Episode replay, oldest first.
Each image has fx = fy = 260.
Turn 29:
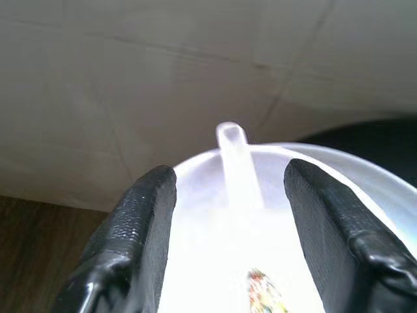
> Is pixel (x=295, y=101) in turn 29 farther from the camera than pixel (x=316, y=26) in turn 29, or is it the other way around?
pixel (x=295, y=101) in turn 29
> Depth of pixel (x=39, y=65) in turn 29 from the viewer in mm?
242 millimeters
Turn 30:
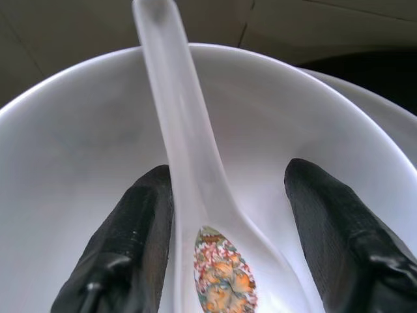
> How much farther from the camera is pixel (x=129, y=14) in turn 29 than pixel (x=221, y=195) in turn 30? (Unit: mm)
76 millimeters
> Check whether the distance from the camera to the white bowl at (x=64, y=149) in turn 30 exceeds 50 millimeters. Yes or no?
yes
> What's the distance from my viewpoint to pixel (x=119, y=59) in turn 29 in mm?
223 millimeters
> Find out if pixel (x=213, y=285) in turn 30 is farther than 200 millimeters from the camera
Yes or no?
no
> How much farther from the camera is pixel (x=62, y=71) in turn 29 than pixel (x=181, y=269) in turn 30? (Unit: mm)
154 millimeters
